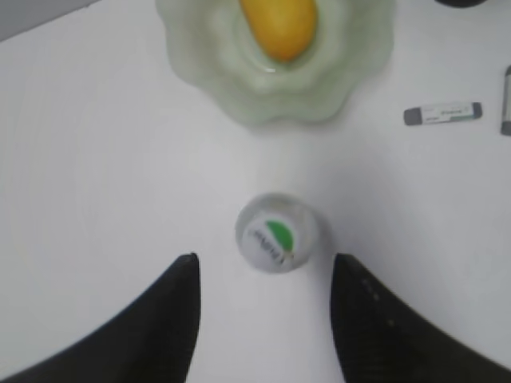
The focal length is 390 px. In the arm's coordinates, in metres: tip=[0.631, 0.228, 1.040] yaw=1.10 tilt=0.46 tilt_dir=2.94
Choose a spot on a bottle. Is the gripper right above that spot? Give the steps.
Bottle: at (277, 227)
Spot straight below the gripper: (282, 256)
Offset right in the picture ≈ -0.002 m
Offset up in the picture ≈ 0.015 m
Picture right, in the arm's axes = (cos(yaw), sin(yaw)) = (cos(1.10), sin(1.10)) = (0.454, 0.891)
Picture up, in the arm's axes = (-sin(yaw), cos(yaw)) = (-0.891, 0.454)
Move = offset right × picture right + offset up × picture up = -0.002 × (0.454, 0.891) + 0.015 × (-0.891, 0.454) = (-0.014, 0.005) m
Goal = tip + move = (0.631, 0.228) + (-0.014, 0.005) = (0.617, 0.233) m
Length of the move = √((-0.014)² + 0.005²) = 0.015 m
Lined up (within 0.02 m)? 0.015 < 0.02, so yes
